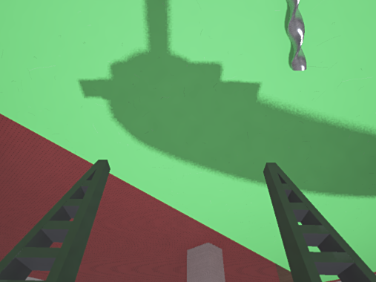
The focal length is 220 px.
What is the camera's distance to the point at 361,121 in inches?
8.91

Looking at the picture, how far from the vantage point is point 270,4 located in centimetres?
15.7

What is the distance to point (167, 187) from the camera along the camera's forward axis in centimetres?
30.6

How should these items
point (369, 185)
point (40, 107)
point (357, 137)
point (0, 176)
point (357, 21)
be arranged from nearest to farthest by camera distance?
point (357, 21) < point (40, 107) < point (357, 137) < point (369, 185) < point (0, 176)

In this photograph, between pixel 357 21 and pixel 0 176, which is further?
pixel 0 176

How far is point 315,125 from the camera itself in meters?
0.23

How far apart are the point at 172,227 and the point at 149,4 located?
2399 millimetres

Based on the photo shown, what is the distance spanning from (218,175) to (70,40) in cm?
21.2

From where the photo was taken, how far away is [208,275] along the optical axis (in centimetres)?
232.2

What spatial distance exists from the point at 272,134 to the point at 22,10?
0.24m

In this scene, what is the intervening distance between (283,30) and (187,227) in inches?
93.05

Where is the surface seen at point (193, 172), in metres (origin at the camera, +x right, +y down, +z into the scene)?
(0.008, 0.040, 0.284)

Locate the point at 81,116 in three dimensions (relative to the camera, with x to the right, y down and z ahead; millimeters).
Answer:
(-106, -25, 224)

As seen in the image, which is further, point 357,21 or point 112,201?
point 112,201

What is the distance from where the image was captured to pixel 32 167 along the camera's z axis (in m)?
1.68

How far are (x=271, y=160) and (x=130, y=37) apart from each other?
0.661 ft

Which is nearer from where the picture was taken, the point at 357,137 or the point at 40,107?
the point at 40,107

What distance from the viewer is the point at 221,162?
0.27 metres

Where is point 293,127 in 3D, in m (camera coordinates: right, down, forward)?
(0.109, -0.014, 0.232)

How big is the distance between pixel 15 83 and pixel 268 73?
0.729 ft

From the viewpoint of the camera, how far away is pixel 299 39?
0.16 meters

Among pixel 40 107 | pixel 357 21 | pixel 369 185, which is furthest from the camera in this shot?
pixel 369 185

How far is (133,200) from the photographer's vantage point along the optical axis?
1.98 meters
